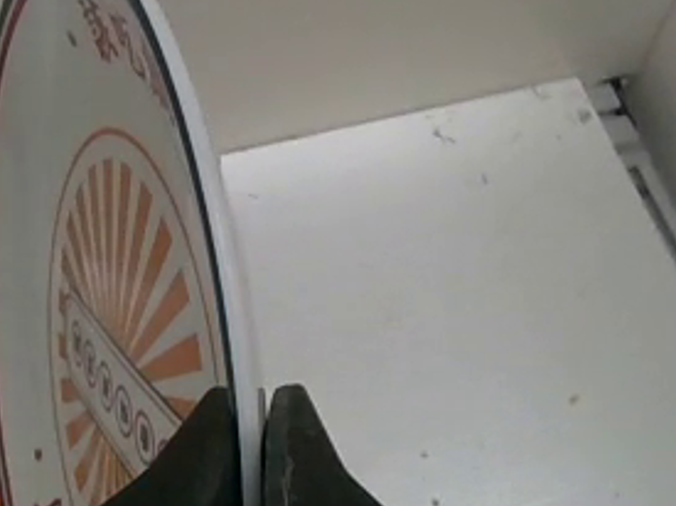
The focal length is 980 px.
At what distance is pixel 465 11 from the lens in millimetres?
573

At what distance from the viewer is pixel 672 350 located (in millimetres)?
581

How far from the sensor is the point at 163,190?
0.169m

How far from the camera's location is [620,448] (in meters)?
0.549

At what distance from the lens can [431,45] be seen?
591 mm

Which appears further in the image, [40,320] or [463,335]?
[463,335]

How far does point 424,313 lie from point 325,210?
9.0cm

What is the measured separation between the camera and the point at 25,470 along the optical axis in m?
0.242

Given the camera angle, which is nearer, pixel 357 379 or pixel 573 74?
pixel 357 379

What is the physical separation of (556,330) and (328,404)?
0.473ft

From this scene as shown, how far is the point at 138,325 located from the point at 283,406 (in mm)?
66

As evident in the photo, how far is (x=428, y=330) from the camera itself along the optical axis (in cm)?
57.4

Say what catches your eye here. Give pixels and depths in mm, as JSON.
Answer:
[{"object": "orange-patterned white plate", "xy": [104, 298], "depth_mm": 197}]

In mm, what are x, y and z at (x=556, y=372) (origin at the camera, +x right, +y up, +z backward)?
(126, -69, -567)

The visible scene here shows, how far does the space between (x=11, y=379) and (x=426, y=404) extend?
13.48 inches

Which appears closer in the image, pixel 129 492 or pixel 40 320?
pixel 129 492

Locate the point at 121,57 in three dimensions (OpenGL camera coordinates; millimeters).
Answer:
(-39, 35, -175)

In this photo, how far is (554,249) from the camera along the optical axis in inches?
23.86
